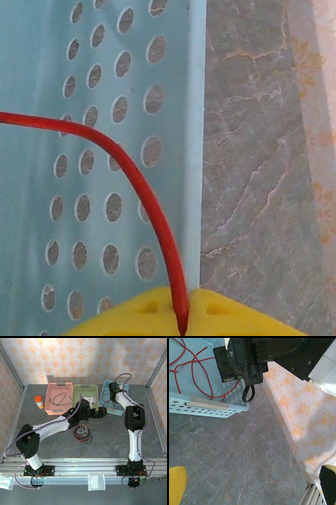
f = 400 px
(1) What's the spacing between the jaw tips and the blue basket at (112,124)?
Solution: 5.8 cm
